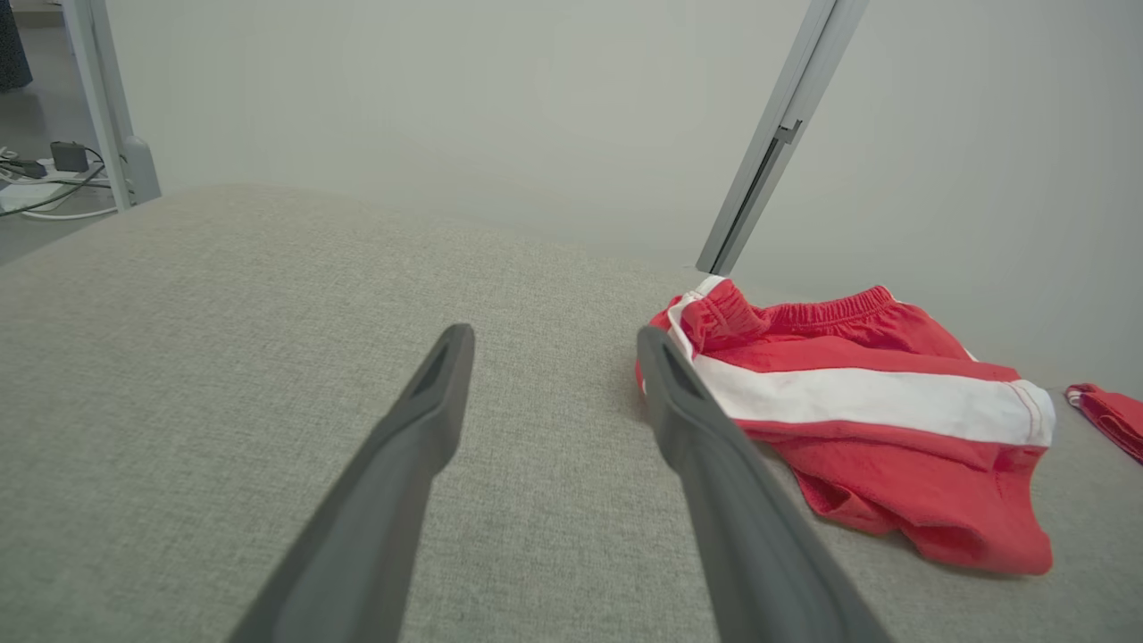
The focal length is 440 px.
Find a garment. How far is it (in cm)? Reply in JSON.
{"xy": [906, 427], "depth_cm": 21.6}
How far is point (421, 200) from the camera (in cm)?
72.8
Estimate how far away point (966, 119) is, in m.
0.61
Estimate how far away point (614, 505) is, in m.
0.20
